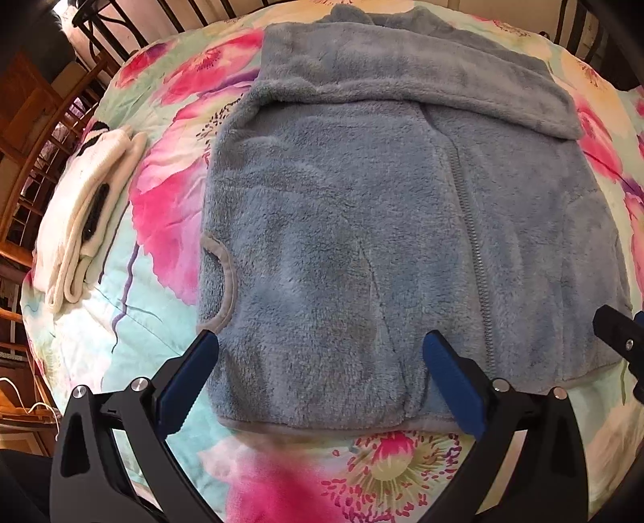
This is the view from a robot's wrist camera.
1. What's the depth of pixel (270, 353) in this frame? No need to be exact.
13 cm
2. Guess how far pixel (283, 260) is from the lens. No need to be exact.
14 cm
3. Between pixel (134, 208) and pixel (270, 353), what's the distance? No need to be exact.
22 cm
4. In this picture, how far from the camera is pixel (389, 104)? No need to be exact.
18 cm
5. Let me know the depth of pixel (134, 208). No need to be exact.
20 cm
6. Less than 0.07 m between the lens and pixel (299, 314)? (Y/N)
N
